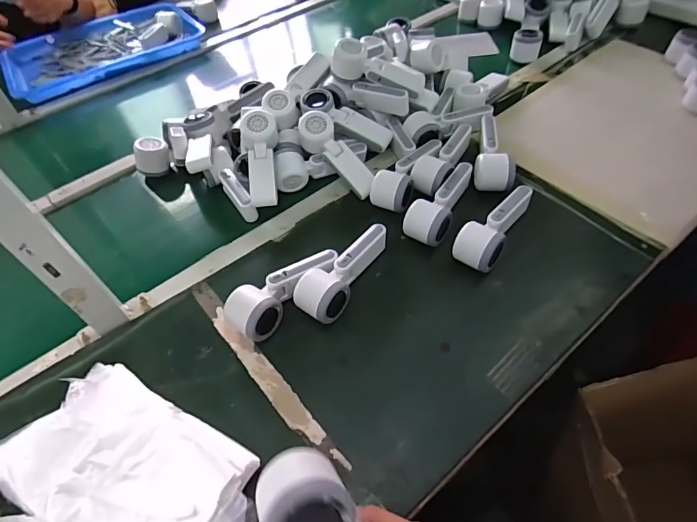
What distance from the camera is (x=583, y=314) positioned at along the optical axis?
0.553 m

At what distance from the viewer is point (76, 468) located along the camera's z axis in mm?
422

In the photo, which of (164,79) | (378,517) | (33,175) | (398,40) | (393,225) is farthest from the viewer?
(164,79)

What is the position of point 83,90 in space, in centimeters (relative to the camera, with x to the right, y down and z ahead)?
(-61.8, -39.9, 100.8)

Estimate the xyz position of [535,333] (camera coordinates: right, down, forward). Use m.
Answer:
(0.236, 0.091, 0.544)

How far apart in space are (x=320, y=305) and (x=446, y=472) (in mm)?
231

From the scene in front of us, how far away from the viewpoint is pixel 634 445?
1170mm

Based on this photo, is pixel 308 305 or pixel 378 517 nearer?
pixel 378 517

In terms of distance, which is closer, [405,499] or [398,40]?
[405,499]

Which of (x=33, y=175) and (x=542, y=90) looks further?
(x=33, y=175)

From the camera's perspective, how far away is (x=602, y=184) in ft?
2.571

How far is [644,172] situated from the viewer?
2.309 ft

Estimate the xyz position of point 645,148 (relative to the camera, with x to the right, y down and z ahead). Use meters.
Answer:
(0.499, -0.189, 0.724)

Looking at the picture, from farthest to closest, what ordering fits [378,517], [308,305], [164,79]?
1. [164,79]
2. [308,305]
3. [378,517]

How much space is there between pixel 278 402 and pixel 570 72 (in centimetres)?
86.5

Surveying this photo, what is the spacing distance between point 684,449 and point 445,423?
867 mm

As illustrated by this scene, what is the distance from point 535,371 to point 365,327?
8.31 inches

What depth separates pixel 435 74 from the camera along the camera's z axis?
849mm

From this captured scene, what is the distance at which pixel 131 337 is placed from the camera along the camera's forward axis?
1.850 feet

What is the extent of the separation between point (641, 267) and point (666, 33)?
653 mm

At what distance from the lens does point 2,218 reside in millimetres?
418

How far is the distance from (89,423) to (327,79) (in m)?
0.638

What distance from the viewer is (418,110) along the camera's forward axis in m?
0.752
